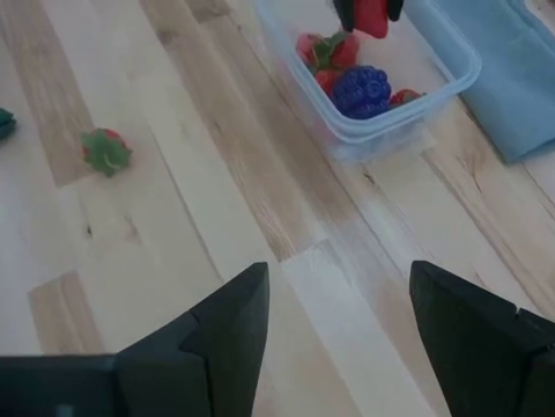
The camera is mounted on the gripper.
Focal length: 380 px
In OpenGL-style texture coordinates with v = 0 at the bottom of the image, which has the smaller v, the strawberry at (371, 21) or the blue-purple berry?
the blue-purple berry
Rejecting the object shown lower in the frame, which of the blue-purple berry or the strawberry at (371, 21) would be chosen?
the strawberry
